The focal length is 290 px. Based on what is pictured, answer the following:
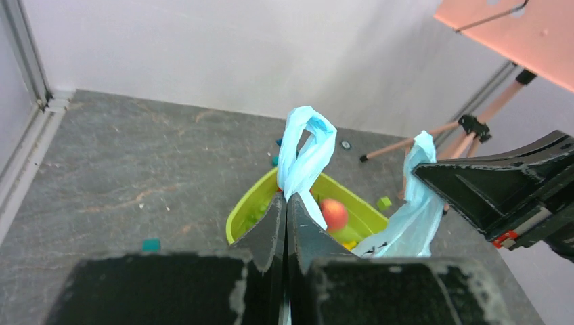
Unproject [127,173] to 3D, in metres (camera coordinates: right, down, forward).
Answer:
(-0.333, 0.020, 0.591)

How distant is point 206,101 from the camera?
30.94 inches

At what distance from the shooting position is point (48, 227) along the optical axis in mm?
481

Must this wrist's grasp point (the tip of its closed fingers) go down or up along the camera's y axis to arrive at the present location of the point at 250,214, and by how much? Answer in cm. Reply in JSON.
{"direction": "down", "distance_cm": 8.4}

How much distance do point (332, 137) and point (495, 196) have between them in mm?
173

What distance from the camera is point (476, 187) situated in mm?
254

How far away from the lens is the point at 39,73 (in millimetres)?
635

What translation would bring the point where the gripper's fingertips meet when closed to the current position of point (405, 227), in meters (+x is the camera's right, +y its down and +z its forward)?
(0.117, 0.046, 0.145)

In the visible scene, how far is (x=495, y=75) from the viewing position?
897mm

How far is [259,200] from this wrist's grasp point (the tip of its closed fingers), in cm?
47.6

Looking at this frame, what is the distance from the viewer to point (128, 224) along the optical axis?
1.727 ft

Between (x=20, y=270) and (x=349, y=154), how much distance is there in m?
0.746

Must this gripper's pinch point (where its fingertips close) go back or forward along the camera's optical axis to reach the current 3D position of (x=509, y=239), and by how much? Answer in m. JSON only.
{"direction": "forward", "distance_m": 0.087}

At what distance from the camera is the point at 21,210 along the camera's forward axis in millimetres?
483

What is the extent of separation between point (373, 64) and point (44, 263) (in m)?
0.814

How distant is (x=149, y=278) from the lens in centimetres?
3.2

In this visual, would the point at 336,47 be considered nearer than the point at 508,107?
Yes

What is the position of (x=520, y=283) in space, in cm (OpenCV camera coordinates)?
(61.0, 31.8, 77.3)

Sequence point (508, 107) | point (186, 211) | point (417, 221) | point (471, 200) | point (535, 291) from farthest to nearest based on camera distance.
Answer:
1. point (508, 107)
2. point (535, 291)
3. point (186, 211)
4. point (417, 221)
5. point (471, 200)

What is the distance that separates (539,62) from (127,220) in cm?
74.5

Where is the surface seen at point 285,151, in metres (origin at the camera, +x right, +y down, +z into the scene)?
(-0.003, -0.006, 0.145)

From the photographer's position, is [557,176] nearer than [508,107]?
Yes

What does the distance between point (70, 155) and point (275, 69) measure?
1.601 feet

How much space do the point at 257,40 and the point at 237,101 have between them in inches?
7.11

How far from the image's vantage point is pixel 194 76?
2.378 ft

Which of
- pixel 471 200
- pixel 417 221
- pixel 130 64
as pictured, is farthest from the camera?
pixel 130 64
